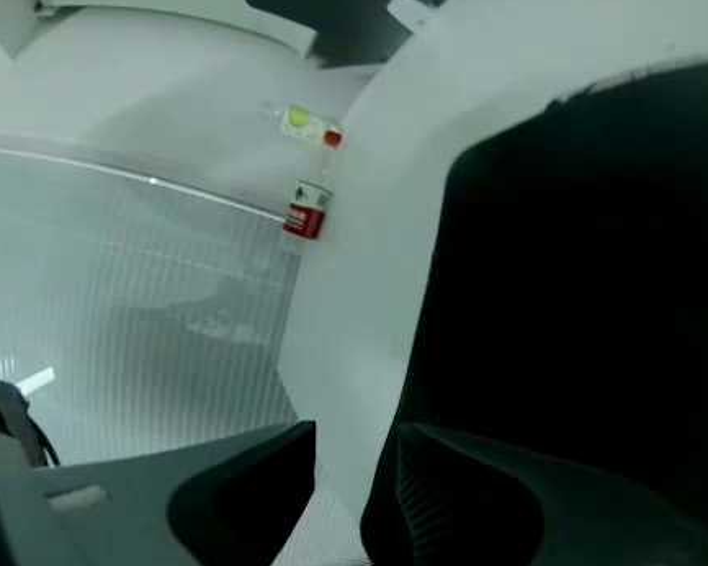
What's the 3D distance the spot at pixel <246, 159> to the spot at pixel <138, 327>?
Answer: approx. 43.8 cm
In terms of distance from the camera, does the spot at pixel <226, 170> exceed the spot at pixel <422, 76>?
Answer: yes
Tell me the distance from the viewpoint to the spot at pixel <138, 327>.
Answer: approx. 43.3 cm
If you measured from the camera, would the spot at pixel <193, 126> or the spot at pixel <340, 76> be closer?
Answer: the spot at pixel <193, 126>
